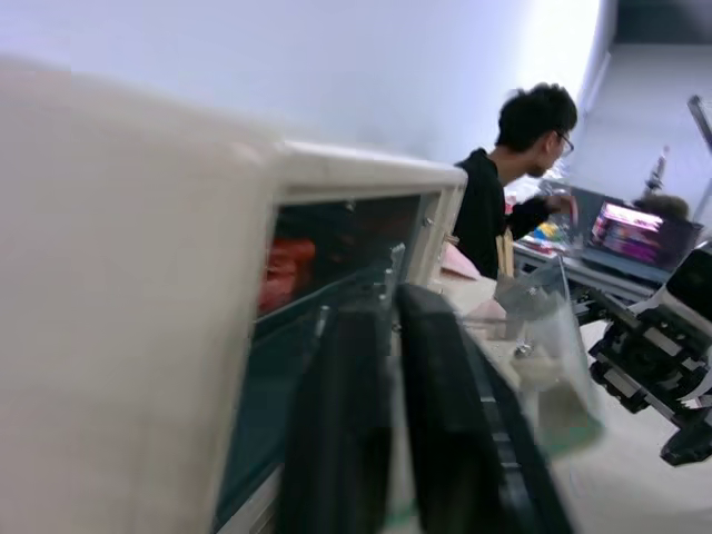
Operator: In three-dimensional space, how far apart are the spot at x=186, y=397 and the spot at x=177, y=356?
Robot: 10 mm.
Operator: How far away from the viewer does the spot at x=186, y=397 sit?
(1) 377 mm (2) 162 mm (3) 247 mm (4) 107 mm
Robot: 4
Operator: is the spot at x=265, y=226 further away than 240 mm from cam
(1) Yes (2) No
Robot: 2
Operator: What distance separates the spot at x=643, y=340 from the camera?
(1) 270 mm (2) 925 mm (3) 499 mm
Robot: 1
Operator: Please report the distance between the lens and the spot at x=253, y=146.
(1) 94 mm (2) 160 mm
Robot: 1
Operator: Compute the depth of the spot at x=177, y=356 in camera coordinates.
(1) 196 mm (2) 647 mm (3) 356 mm (4) 108 mm
Robot: 4
